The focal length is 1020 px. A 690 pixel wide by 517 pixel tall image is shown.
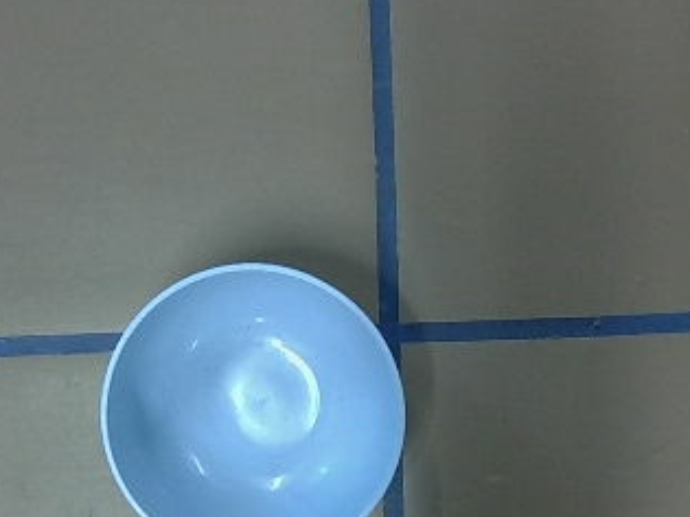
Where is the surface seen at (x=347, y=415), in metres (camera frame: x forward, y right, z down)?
(0.487, 0.001, 0.076)

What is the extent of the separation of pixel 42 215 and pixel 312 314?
14.9cm

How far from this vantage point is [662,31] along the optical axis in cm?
50.3

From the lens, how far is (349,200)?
509 mm

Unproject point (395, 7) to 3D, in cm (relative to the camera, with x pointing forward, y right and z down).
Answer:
(50.7, 2.5, -12.3)

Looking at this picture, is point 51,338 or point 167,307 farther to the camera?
point 51,338

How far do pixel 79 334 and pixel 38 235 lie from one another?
0.176ft

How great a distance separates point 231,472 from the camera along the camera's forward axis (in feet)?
1.631

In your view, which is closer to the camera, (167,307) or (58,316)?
(167,307)

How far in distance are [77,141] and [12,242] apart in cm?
6.1

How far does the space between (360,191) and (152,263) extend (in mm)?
111

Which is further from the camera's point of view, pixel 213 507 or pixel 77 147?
pixel 77 147

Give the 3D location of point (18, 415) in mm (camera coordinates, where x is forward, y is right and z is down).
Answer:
(514, -166, 80)

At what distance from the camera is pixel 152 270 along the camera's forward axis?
51.3 cm

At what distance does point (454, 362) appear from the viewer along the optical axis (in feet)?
1.663

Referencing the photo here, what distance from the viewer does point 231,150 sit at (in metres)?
0.511

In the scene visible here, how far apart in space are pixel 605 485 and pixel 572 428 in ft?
0.108

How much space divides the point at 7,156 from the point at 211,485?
0.634 feet

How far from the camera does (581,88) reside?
0.504 meters

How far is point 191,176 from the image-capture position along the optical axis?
1.678 ft

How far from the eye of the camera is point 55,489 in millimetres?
513
